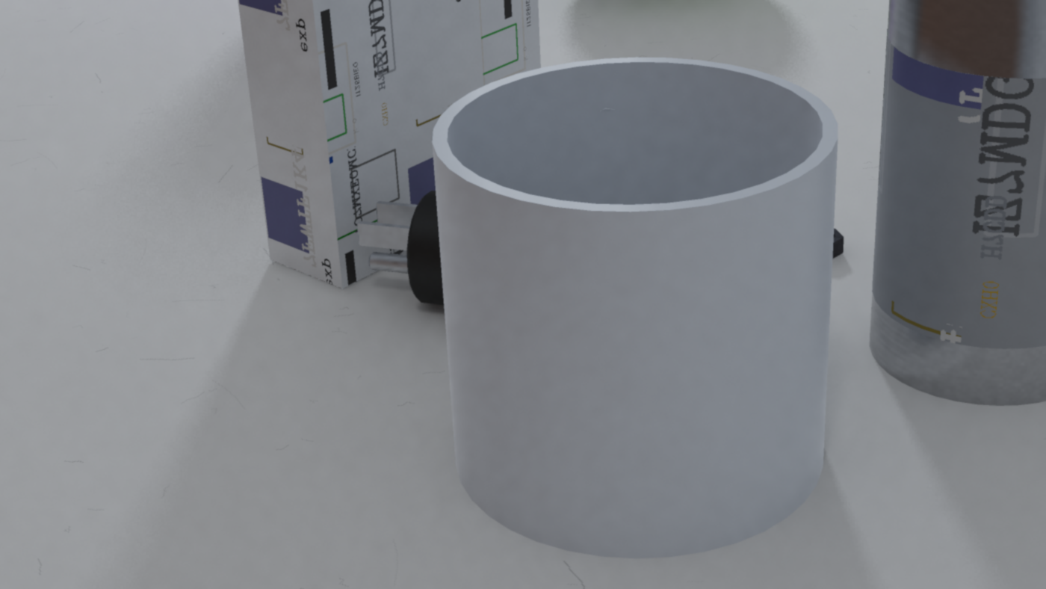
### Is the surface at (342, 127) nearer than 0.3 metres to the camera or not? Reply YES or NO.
NO

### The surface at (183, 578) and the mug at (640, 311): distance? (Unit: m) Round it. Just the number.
0.11

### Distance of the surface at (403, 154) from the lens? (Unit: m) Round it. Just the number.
0.46

